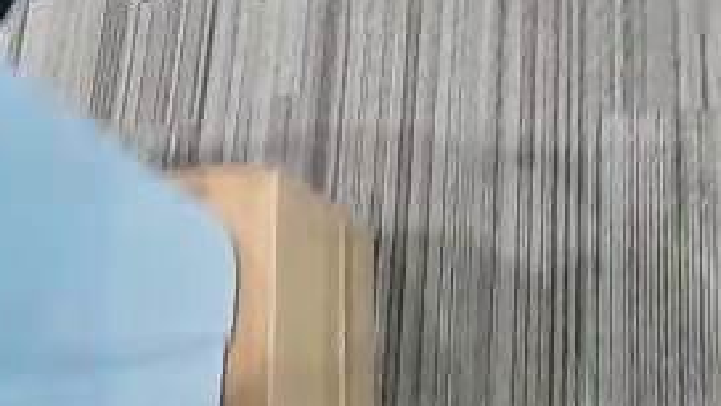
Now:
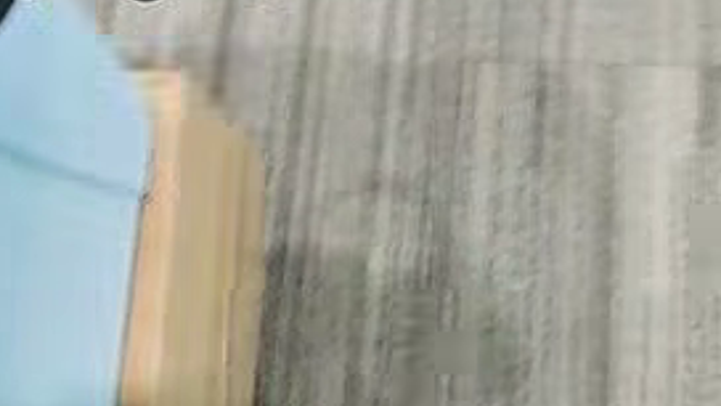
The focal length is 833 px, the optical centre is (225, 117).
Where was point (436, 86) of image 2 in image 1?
[555, 144]
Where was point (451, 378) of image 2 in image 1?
out of view
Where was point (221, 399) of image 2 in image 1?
out of view
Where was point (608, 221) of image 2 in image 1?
out of view
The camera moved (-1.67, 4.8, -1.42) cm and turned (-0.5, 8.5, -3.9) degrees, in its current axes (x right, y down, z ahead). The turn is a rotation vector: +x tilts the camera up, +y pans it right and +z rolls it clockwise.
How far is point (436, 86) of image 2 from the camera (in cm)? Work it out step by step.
In image 1: (555, 144)
Lens distortion: small
Corrected for the turn = (555, 144) rotated by (0.5, -8.5, 3.9) degrees = (417, 153)
Parallax in y = 153 - 86 = 67 px
Pixels from centre = 153 - 117 = 36 px
Depth = (focal length · move down - pixels from centre · move ahead) / parallax = (833 · 4.8 - 36 · (-1.42)) / 67 = (3998.4 - (-51.12)) / 67 = 4049.52 / 67 = 60.4 cm
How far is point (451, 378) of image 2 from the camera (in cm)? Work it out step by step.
In image 1: out of view, so can't triangulate
Estimated depth ≈ 55.3 cm
